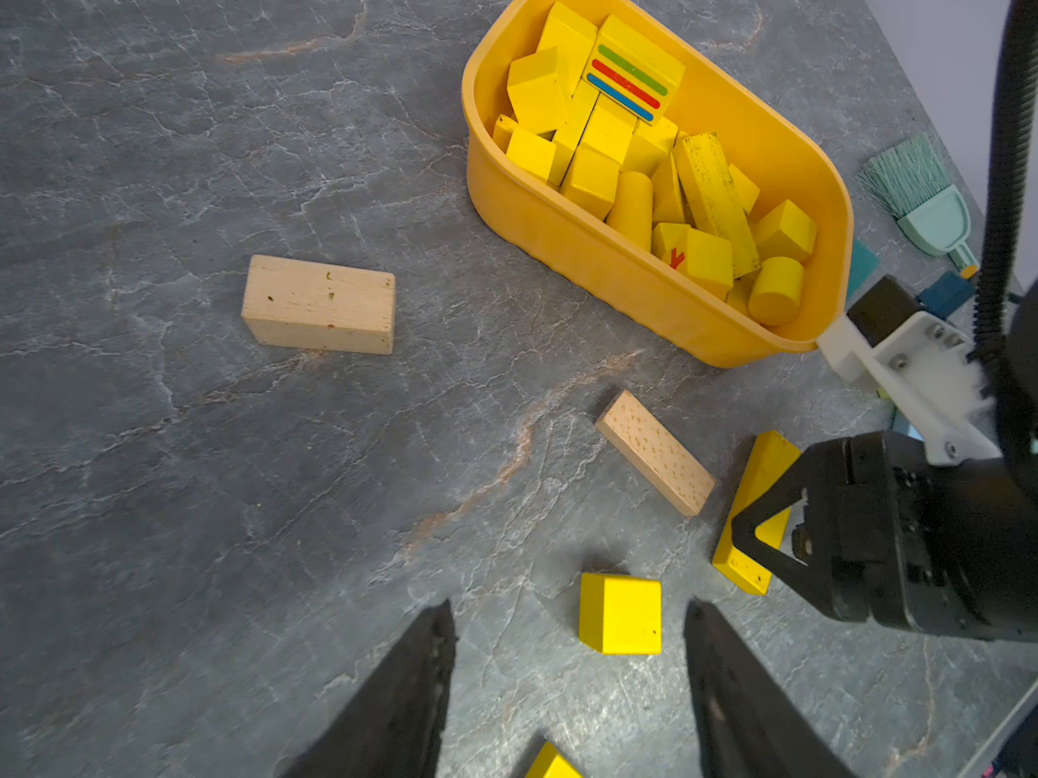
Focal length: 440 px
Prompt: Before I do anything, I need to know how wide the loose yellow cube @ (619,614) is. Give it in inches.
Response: about 1.6 in

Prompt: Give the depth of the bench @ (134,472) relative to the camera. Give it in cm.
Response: about 18.1 cm

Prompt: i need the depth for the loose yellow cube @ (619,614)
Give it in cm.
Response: about 20.1 cm

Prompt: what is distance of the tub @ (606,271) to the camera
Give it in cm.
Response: about 24.3 cm

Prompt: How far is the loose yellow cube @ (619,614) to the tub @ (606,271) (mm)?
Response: about 163 mm

